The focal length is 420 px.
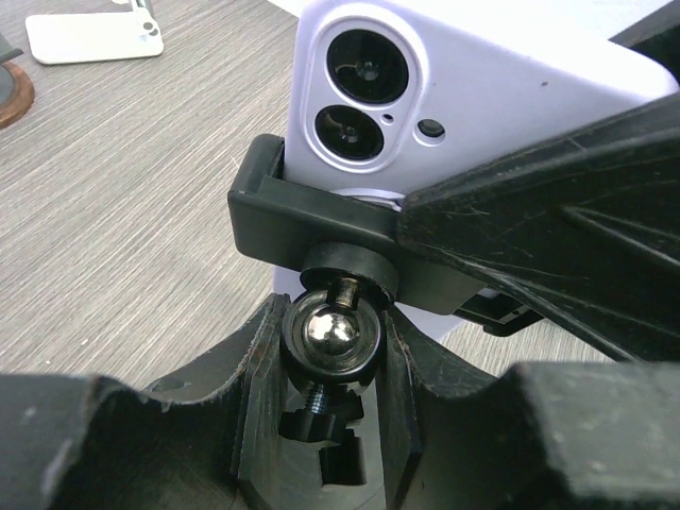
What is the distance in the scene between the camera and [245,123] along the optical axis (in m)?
0.385

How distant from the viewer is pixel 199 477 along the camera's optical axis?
58 millimetres

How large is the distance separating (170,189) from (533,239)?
12.08 inches

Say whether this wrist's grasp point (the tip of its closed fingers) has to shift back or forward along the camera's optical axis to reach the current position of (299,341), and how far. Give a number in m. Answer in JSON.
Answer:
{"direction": "back", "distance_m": 0.046}

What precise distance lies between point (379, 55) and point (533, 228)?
0.145ft

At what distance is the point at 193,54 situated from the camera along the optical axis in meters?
0.420

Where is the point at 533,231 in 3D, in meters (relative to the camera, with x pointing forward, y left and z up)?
(0.081, -0.038, 0.005)

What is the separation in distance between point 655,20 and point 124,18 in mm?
465

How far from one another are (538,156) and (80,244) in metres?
0.307

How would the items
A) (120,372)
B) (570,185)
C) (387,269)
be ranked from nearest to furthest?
1. (570,185)
2. (387,269)
3. (120,372)

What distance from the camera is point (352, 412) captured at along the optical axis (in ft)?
0.349

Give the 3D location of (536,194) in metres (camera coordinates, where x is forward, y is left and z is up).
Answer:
(0.076, -0.036, 0.011)

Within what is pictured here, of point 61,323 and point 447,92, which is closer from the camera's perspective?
point 447,92

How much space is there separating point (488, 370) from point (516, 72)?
0.277 m

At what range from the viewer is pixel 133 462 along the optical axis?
4.1cm

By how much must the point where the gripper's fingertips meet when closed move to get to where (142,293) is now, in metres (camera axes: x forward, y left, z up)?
(0.133, 0.131, -0.007)

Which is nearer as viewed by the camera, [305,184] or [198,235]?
[305,184]

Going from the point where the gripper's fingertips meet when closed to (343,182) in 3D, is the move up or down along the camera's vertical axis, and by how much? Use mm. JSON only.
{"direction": "up", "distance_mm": 37}

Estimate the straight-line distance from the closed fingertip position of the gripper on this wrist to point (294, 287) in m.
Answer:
0.015

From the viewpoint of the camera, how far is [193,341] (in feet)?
0.897

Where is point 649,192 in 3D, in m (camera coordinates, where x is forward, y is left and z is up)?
(0.067, -0.050, 0.010)

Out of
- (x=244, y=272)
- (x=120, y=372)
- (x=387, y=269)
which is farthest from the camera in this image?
(x=244, y=272)

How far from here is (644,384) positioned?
0.112 feet

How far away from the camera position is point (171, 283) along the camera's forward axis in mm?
290

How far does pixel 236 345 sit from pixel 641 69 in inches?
3.81

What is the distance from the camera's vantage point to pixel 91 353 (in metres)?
0.256
